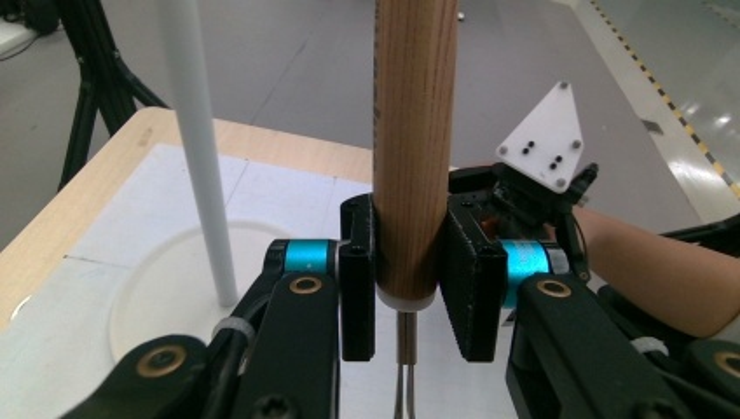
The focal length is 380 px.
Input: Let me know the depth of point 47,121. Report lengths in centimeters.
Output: 133.8 cm
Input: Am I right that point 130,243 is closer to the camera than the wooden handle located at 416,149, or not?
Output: no
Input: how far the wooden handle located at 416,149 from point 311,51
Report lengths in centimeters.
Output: 209.9 cm
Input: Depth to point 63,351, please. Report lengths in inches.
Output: 13.1 in
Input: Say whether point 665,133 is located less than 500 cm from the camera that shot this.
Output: yes
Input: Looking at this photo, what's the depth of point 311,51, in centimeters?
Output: 199.3 cm
